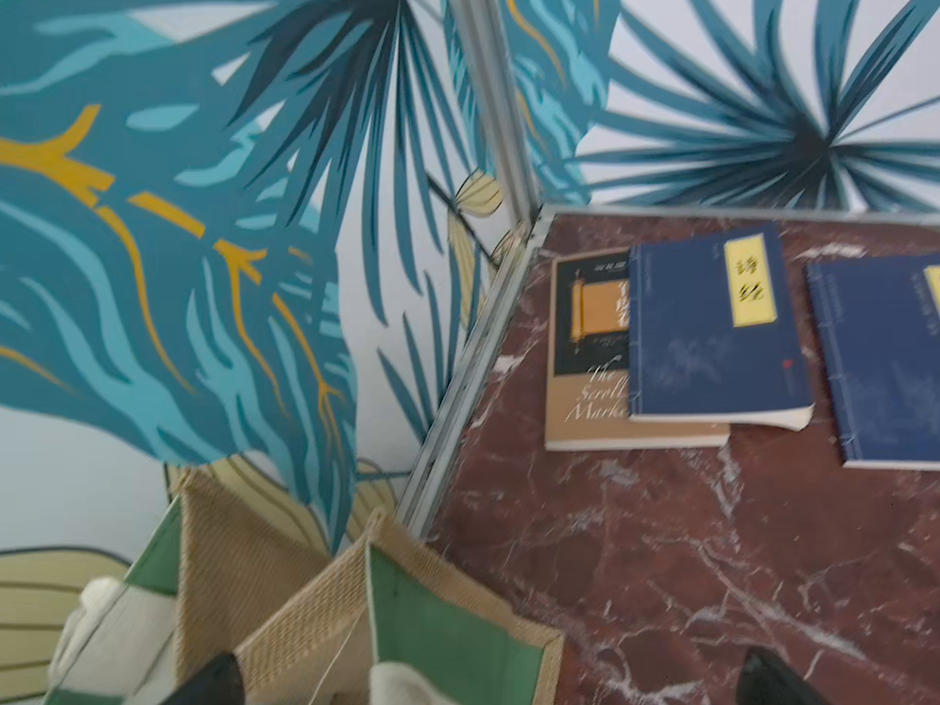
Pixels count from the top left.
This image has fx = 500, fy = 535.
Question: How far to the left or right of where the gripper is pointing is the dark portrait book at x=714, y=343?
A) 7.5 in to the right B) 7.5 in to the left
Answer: A)

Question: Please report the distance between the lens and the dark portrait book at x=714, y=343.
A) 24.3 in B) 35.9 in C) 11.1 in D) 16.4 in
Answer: D)

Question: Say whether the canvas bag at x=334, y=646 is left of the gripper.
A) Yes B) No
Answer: A)

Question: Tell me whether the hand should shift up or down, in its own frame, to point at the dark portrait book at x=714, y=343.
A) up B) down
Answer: B)

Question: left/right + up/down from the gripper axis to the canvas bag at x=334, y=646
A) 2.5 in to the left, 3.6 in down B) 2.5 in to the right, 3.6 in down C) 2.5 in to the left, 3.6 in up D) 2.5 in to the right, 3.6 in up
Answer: A)

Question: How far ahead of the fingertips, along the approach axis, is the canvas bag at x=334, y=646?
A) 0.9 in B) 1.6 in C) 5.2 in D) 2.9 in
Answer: D)

